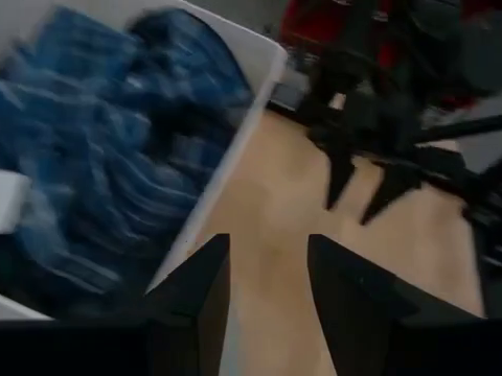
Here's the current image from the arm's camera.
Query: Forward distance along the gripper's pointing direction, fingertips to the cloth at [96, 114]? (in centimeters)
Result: 21.5 centimetres.
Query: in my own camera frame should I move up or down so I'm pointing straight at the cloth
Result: Up.
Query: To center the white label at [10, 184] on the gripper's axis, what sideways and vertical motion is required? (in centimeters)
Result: Left: 19.7 centimetres and down: 3.2 centimetres.
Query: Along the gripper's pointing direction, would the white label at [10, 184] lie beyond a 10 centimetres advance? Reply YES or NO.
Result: YES.
